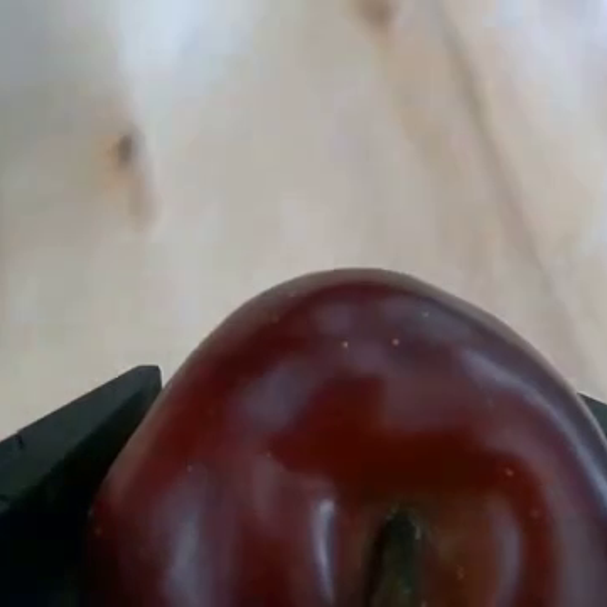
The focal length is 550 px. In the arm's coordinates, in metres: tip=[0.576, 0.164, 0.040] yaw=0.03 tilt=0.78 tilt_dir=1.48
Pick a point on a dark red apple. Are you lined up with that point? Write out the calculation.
Dark red apple: pixel (373, 440)
Where the gripper would land if it went straight down: (331, 391)
Gap right in the image ≈ -0.006 m, ignoring height (the point only appears right of the landing spot because of the viewpoint)
Gap up in the image ≈ -0.017 m
Image right, in the arm's axes = (cos(yaw), sin(yaw)) = (cos(0.03), sin(0.03)) = (1.000, 0.030)
Image up, in the arm's axes = (-sin(yaw), cos(yaw)) = (-0.030, 1.000)
Move = gap right * image right + gap up * image up = -0.006 * (1.000, 0.030) + (-0.017) * (-0.030, 1.000) = (-0.005, -0.017) m
New position = tip + move = (0.576, 0.164) + (-0.005, -0.017) = (0.571, 0.147) m
Distance to move = sqrt((-0.005)^2 + (-0.017)^2) = 0.018 m
Lined up (within 0.02 m)? 0.018 < 0.02, so yes
